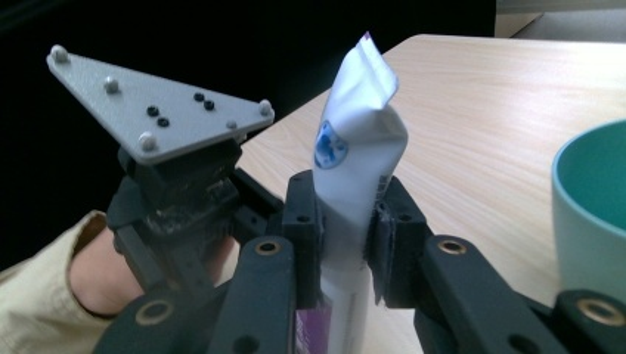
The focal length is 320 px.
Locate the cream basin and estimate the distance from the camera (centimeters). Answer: cream basin not found
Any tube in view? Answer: yes
